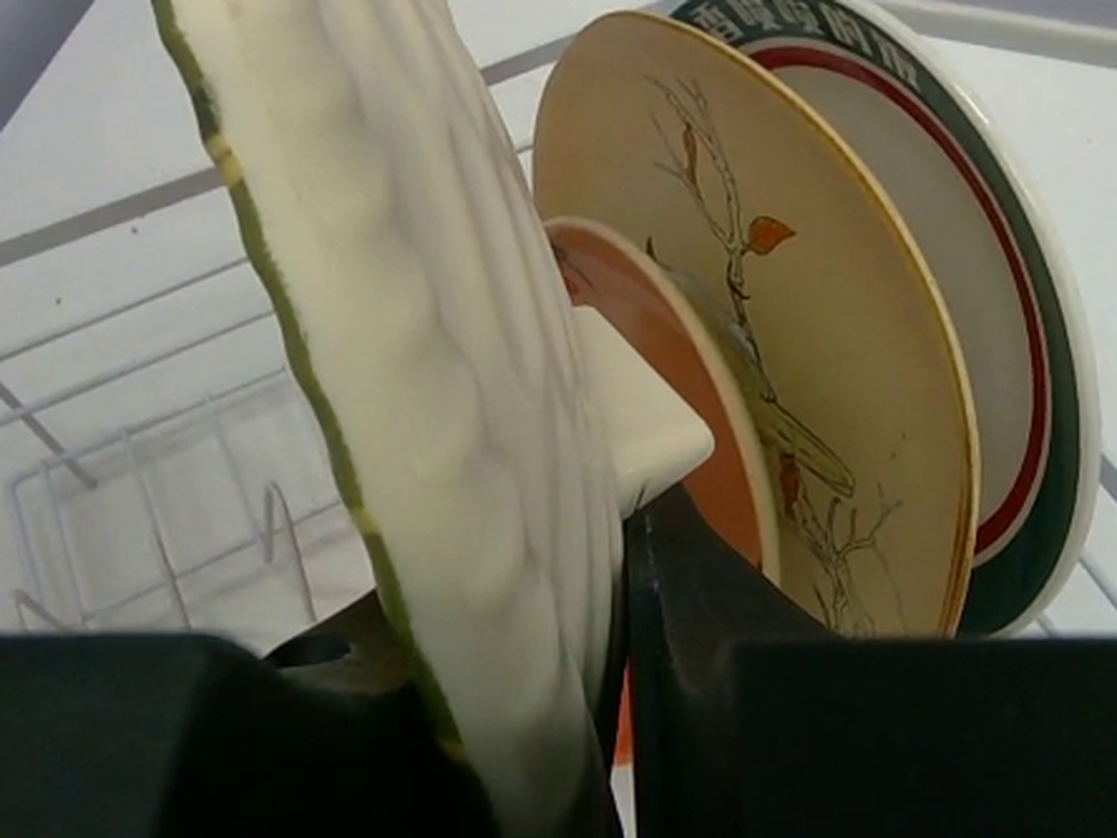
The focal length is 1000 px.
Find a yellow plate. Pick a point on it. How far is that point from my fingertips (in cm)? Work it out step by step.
Where the fingertips would meet: at (593, 463), depth ~ 14.9 cm
Yellow plate: at (670, 139), depth ~ 27.4 cm
Forward = object depth - fingertip depth = 27.4 - 14.9 = 12.5 cm
Right of the fingertips ~ 1.7 cm
Down from the fingertips ~ -7.3 cm
Distance = sqrt(forward**2 + right**2 + down**2) = sqrt(12.5**2 + 1.7**2 + (-7.3)**2) = 14.6 cm
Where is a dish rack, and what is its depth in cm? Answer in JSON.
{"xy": [129, 476], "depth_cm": 37.2}
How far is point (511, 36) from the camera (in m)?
0.501
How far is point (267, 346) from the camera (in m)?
0.404
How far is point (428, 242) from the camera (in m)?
0.074
